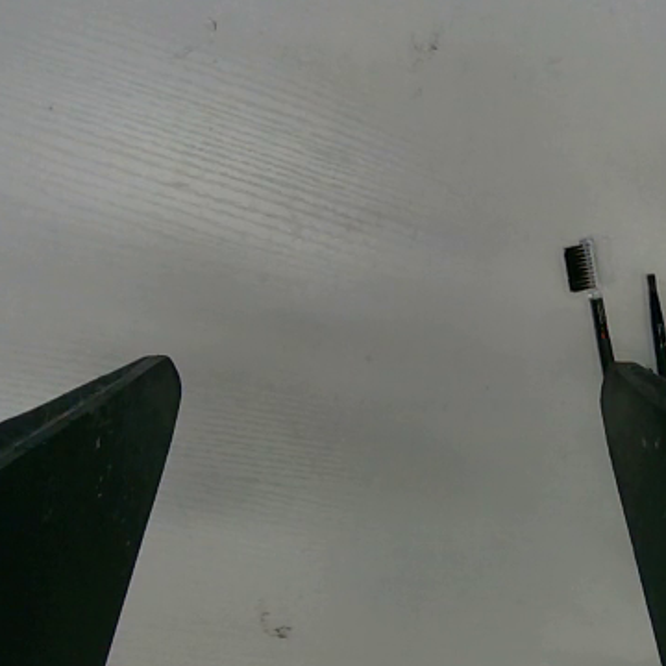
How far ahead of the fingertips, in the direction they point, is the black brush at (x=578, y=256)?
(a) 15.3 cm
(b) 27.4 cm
(a)
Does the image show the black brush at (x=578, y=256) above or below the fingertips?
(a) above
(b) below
(a)
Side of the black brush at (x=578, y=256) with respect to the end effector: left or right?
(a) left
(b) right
(b)
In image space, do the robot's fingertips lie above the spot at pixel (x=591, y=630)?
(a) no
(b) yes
(b)
